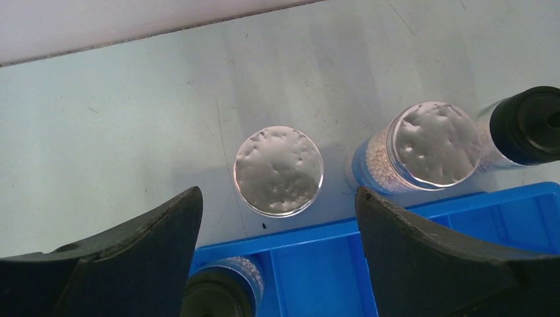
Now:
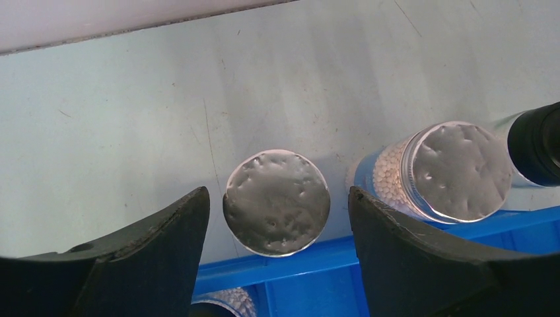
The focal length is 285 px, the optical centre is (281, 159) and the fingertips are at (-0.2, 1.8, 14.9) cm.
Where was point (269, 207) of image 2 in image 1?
[272, 173]
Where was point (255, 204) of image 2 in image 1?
[260, 171]
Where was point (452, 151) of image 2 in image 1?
[429, 126]
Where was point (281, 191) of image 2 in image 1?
[282, 160]
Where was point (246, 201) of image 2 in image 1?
[252, 168]
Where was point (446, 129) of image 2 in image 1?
[423, 108]
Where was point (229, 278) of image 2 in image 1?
[237, 247]
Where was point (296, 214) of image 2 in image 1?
[294, 179]
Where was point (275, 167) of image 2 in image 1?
[277, 140]
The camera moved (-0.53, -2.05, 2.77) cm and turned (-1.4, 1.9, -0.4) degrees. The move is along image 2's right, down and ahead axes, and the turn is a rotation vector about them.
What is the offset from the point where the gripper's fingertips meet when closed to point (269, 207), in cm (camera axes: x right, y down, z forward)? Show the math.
Same point in image 1: (272, 173)
Lens distortion: small
With the camera's turn undone = (272, 173) rotated by (1.4, -1.9, 0.4) degrees = (262, 166)
Shift in y = 166 − 207 = -41 px
Pixels from centre = 166 − 159 = 7 px
Depth = (focal length × move down − pixels from centre × move ahead) / shift = (285 × (-2.05) − 7 × 2.77) / (-41) = (-584.25 − 19.39) / (-41) = -603.64 / (-41) = 14.7 cm
Right of the camera = (x − centre x) × depth / focal length = (269 − 281) × 14.7 / 285 = -0.6 cm
Down from the camera = (y − centre y) × depth / focal length = (207 − 159) × 14.7 / 285 = 2.5 cm
From the fingertips = (right, down, depth) − fingertips = (-0.6, 2.5, 14.7) − (-0.2, 1.8, 14.9) = (-0.4, 0.7, -0.2) cm
Between the fingers? yes
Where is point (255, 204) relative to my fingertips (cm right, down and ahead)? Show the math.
Same point in image 1: (260, 171)
Lens distortion: small
With the camera's turn undone = (260, 171) rotated by (1.4, -1.9, 0.4) degrees = (250, 164)
Shift in y = 164 − 204 = -40 px
Pixels from centre = 164 − 159 = 5 px
Depth = (focal length × move down − pixels from centre × move ahead) / shift = (285 × (-2.05) − 5 × 2.77) / (-40) = (-584.25 − 13.85) / (-40) = -598.1 / (-40) = 15.0 cm
Right of the camera = (x − centre x) × depth / focal length = (255 − 281) × 15.0 / 285 = -1.4 cm
Down from the camera = (y − centre y) × depth / focal length = (204 − 159) × 15.0 / 285 = 2.4 cm
From the fingertips = (right, down, depth) − fingertips = (-1.4, 2.4, 15.0) − (-0.2, 1.8, 14.9) = (-1.2, 0.6, 0.1) cm
Between the fingers? yes
